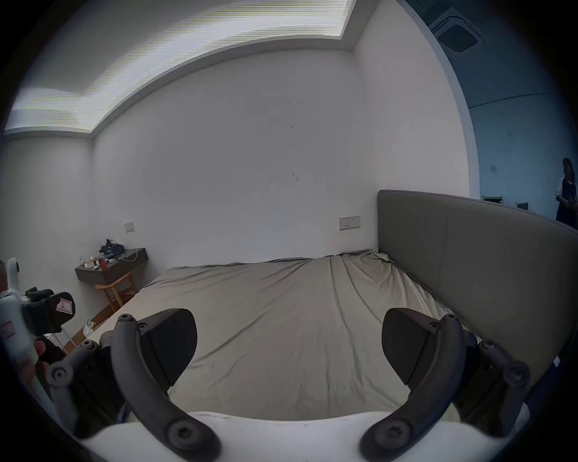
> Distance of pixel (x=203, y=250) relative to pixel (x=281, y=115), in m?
about 1.281 metres
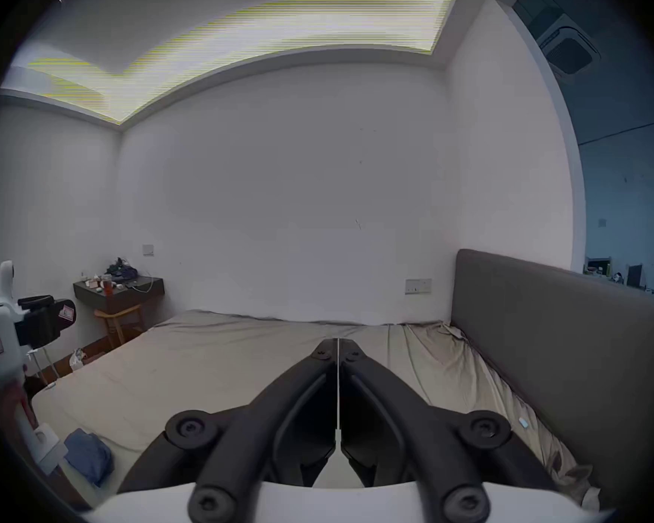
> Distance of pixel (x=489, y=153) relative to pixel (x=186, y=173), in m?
about 2.012 metres
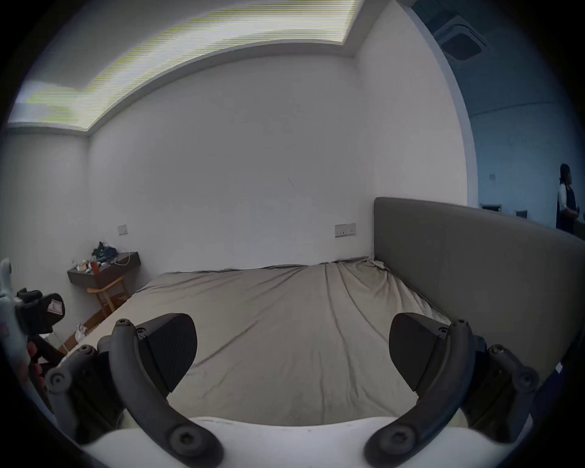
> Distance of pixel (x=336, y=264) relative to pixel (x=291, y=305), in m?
about 0.582 metres
